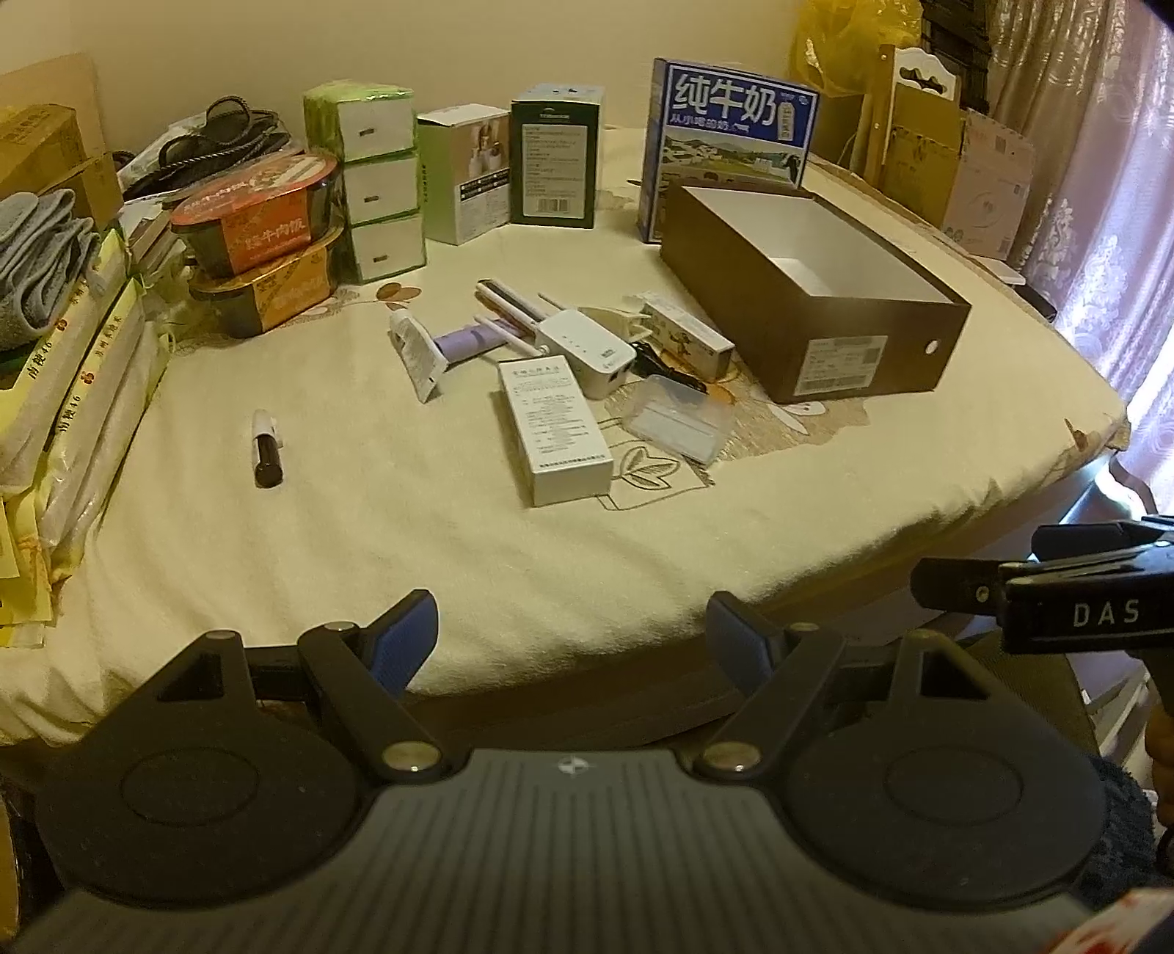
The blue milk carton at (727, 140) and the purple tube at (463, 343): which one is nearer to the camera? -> purple tube
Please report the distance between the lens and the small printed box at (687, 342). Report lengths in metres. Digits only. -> 0.525
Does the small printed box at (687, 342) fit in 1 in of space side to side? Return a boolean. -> False
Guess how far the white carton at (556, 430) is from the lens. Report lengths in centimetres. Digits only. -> 40.8
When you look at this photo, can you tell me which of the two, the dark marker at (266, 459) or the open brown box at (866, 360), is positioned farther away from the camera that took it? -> open brown box
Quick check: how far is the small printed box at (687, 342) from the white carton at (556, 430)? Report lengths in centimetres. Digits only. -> 19.7
